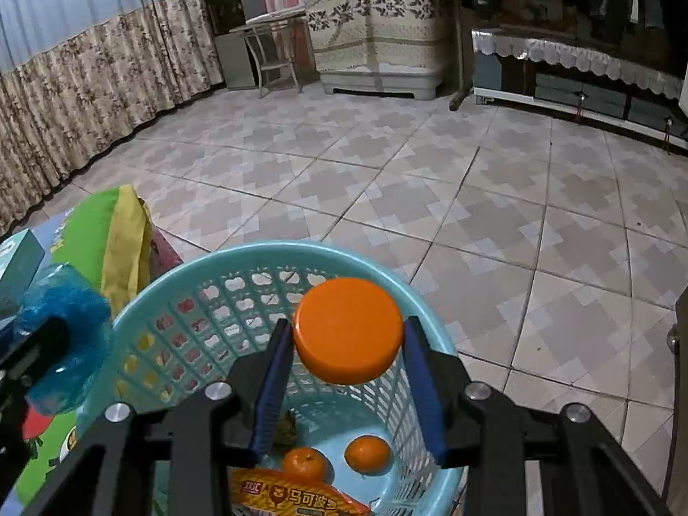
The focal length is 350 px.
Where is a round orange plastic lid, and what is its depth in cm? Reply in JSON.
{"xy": [349, 327], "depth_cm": 11.8}
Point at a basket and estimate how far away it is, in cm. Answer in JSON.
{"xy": [211, 312], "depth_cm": 27.7}
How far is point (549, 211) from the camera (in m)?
0.988
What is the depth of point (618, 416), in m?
0.485
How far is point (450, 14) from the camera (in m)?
1.604
